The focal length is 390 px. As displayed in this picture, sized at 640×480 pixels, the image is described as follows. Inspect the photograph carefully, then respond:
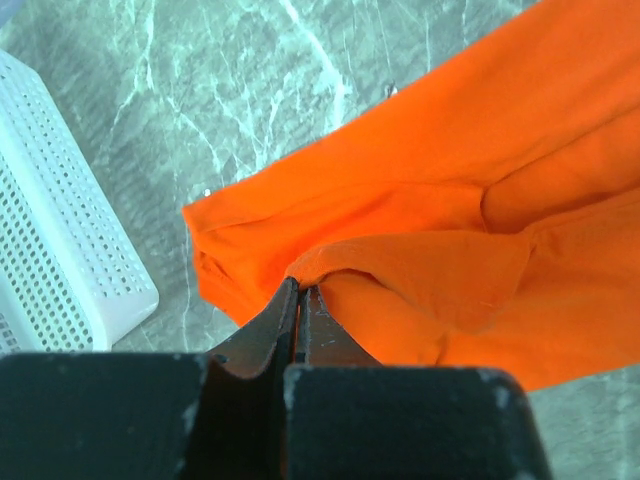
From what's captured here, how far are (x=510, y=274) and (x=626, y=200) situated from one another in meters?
0.081

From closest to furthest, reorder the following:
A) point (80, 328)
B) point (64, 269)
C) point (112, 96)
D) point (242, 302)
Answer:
point (64, 269), point (242, 302), point (112, 96), point (80, 328)

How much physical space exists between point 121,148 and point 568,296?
1.270 ft

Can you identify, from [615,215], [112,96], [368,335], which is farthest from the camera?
[112,96]

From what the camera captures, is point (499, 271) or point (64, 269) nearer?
point (499, 271)

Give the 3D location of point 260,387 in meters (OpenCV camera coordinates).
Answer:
(-0.007, 0.018, 0.048)

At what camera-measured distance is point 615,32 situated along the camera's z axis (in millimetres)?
230

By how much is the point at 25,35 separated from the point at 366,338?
0.460 meters

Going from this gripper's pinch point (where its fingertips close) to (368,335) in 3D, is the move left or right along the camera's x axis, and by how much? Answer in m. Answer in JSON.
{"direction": "right", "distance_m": 0.033}

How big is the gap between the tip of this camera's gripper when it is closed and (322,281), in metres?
0.019

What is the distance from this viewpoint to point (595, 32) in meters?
0.233

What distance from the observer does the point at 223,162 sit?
13.27 inches

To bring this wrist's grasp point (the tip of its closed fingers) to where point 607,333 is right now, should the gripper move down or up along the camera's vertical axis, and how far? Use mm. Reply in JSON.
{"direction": "down", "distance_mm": 38}

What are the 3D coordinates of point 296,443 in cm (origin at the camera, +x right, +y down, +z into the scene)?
(-0.2, 1.5, 3.0)

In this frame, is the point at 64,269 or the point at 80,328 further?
the point at 80,328

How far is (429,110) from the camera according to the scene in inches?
10.57

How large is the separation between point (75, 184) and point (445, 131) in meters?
0.303

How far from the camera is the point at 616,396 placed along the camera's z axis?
25.7cm

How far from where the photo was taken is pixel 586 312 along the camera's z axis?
235 millimetres

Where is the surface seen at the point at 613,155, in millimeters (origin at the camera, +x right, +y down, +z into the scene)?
(182, -54, 239)

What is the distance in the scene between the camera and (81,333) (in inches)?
16.07

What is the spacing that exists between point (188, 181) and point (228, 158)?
0.046 m

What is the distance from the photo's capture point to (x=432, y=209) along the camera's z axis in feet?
0.884

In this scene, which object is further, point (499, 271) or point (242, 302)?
point (242, 302)

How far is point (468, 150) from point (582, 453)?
0.223 m

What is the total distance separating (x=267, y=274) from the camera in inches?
11.96

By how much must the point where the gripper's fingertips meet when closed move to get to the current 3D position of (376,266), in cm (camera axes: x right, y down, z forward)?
(3.3, -0.7, 3.4)
